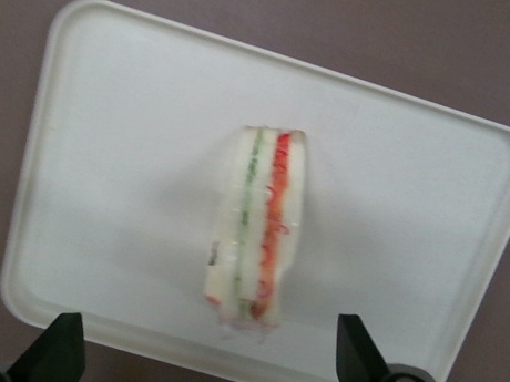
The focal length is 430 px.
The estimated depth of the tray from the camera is three hundred twenty-nine millimetres.
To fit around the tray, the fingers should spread two hundred sixty-eight millimetres.
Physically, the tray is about three hundred eighty-six millimetres in length.
